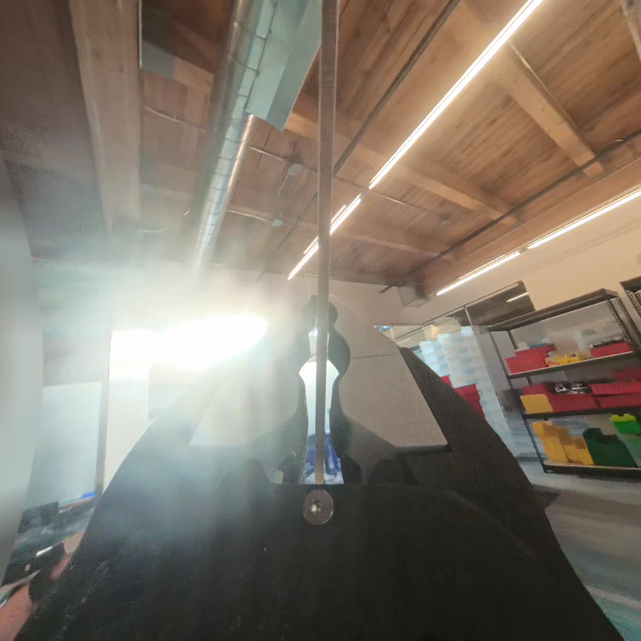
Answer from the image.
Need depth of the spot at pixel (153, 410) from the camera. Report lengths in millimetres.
Approximately 2417 mm.
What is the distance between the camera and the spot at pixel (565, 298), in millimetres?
Approximately 3579 mm.
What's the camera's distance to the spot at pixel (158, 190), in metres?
Approximately 2.319 m.
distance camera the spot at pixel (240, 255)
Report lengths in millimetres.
Approximately 3647 mm.
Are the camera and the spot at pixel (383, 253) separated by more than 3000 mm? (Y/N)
Y.
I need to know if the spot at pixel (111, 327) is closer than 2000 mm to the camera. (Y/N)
N.
